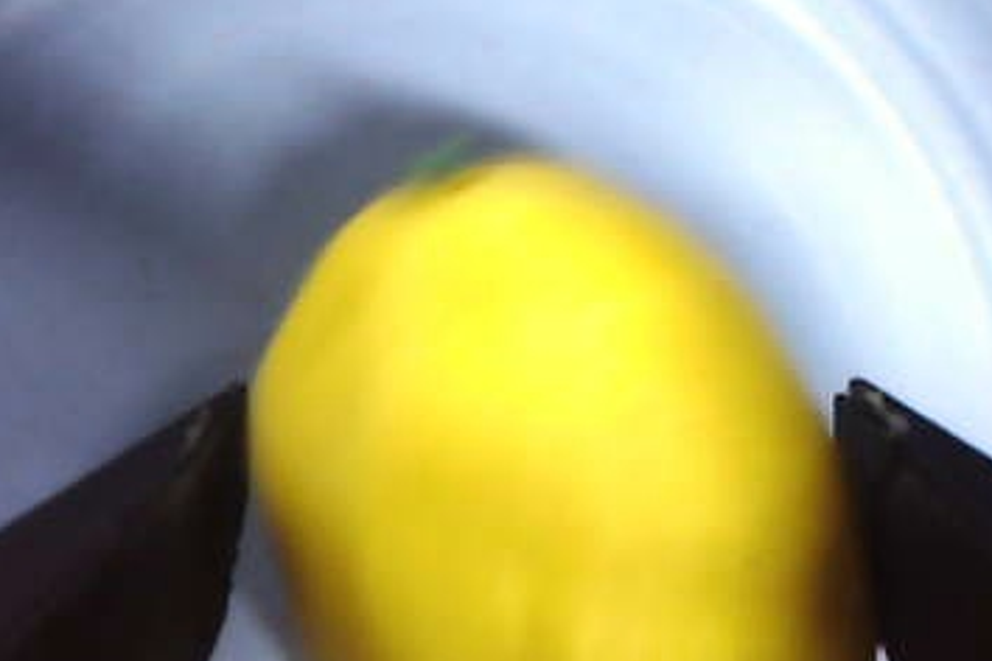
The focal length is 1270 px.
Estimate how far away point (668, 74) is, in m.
0.195
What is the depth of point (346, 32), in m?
0.187
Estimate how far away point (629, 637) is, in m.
0.103
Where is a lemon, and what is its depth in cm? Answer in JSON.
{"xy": [547, 483], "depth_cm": 10.7}
